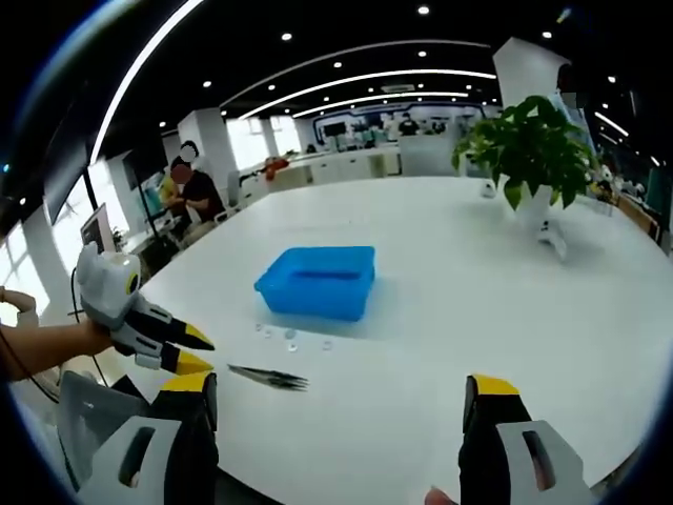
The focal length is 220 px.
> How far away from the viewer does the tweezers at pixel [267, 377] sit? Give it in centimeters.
The picture puts the tweezers at pixel [267, 377] at a depth of 24.2 cm.
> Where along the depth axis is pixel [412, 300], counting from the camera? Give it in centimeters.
Judging by eye, pixel [412, 300] is 30.9 cm from the camera.
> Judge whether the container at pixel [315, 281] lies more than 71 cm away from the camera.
No
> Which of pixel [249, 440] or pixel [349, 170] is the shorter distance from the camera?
For pixel [249, 440] versus pixel [349, 170], closer to the camera is pixel [249, 440].
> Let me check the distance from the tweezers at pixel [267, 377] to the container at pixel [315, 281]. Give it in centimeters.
The tweezers at pixel [267, 377] and the container at pixel [315, 281] are 19.0 cm apart.
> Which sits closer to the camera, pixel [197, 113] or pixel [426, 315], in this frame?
When pixel [197, 113] and pixel [426, 315] are compared by distance to the camera, the closer is pixel [426, 315].
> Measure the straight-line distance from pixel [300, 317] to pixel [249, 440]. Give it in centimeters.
From pixel [300, 317] to pixel [249, 440] it is 19.3 cm.
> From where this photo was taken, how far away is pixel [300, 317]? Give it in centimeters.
Seen from the camera, pixel [300, 317] lies at a depth of 32.4 cm.
